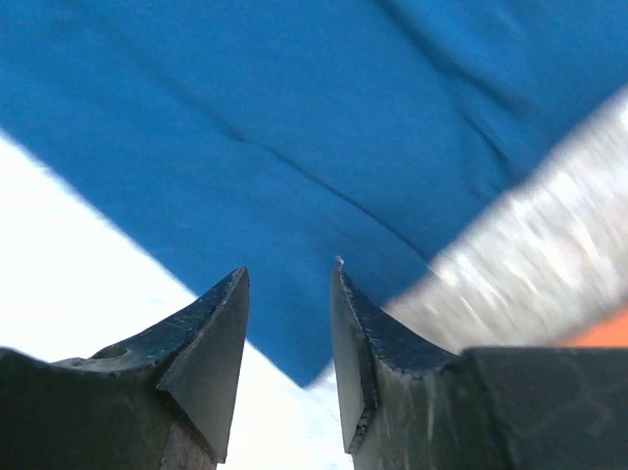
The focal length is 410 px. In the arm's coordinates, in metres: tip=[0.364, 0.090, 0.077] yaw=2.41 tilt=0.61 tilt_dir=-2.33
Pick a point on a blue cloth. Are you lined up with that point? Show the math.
Blue cloth: pixel (273, 115)
Going straight down, the gripper lands at: (291, 231)
Error right in the image ≈ -0.008 m
Error up in the image ≈ 0.057 m
Image right, in the arm's axes = (cos(yaw), sin(yaw)) = (cos(2.41), sin(2.41)) = (-0.744, 0.668)
Image up, in the arm's axes = (-sin(yaw), cos(yaw)) = (-0.668, -0.744)
Move = error right * image right + error up * image up = -0.008 * (-0.744, 0.668) + 0.057 * (-0.668, -0.744) = (-0.032, -0.048) m
Goal = tip + move = (0.364, 0.090) + (-0.032, -0.048) = (0.332, 0.042) m
Length of the move = sqrt((-0.032)^2 + (-0.048)^2) = 0.058 m
Lined up (within 0.02 m)? 0.058 >= 0.02, so no
